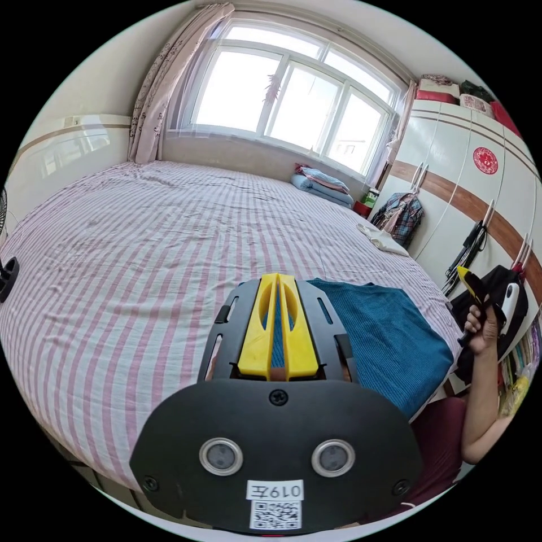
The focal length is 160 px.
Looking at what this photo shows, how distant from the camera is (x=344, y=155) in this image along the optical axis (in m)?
2.582

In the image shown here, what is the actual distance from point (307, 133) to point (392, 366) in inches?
134.95

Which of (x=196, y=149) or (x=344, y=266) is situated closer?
(x=344, y=266)

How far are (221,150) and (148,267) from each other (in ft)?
7.989

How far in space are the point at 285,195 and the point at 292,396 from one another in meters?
1.648

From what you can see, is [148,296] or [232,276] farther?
[232,276]

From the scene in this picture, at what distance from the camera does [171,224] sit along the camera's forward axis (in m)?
0.581

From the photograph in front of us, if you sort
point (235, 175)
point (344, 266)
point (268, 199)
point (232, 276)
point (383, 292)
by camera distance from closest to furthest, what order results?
1. point (232, 276)
2. point (383, 292)
3. point (344, 266)
4. point (268, 199)
5. point (235, 175)

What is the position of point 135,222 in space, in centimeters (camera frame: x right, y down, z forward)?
(-59.1, -21.6, 50.9)

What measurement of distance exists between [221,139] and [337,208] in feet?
6.459

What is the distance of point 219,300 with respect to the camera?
0.386 metres

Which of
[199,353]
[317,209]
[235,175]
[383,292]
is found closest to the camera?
[199,353]

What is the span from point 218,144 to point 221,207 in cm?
191.1

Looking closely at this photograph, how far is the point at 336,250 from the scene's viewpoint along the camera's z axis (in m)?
0.817

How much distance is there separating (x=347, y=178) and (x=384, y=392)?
3306mm

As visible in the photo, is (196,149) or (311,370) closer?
(311,370)

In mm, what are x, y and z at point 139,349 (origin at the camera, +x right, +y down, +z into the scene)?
(-263, 150, 224)

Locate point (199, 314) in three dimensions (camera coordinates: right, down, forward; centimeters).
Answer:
(-17.2, 9.6, 34.0)

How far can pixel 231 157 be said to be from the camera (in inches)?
79.93

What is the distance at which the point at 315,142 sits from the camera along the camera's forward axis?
2.340m

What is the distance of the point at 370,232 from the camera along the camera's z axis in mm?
1243

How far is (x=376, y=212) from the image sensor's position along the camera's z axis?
250.2 centimetres

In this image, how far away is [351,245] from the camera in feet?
3.141
